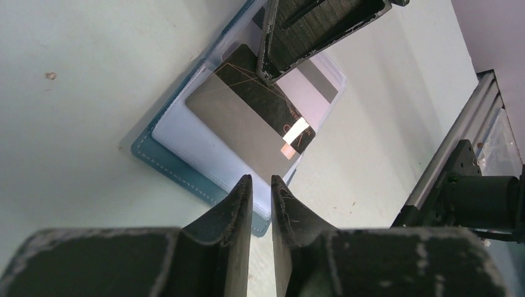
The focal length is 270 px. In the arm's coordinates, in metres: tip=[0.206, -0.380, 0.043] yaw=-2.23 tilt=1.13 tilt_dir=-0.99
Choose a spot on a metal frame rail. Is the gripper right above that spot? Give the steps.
Metal frame rail: at (455, 142)
Going straight down, the gripper lands at: (232, 182)
Offset right in the image ≈ 0.350 m
Offset up in the image ≈ 0.058 m
Image right, in the arm's axes = (cos(yaw), sin(yaw)) = (cos(-2.23), sin(-2.23)) = (-0.612, -0.790)
Image up, in the arm's axes = (-sin(yaw), cos(yaw)) = (0.790, -0.612)
Move = offset right × image right + offset up × image up = 0.350 × (-0.612, -0.790) + 0.058 × (0.790, -0.612) = (-0.168, -0.312) m
Goal = tip + move = (0.206, -0.380) + (-0.168, -0.312) = (0.038, -0.692) m
Distance to move = √((-0.168)² + (-0.312)²) = 0.354 m
Lined up (within 0.02 m)? 0.354 ≥ 0.02, so no
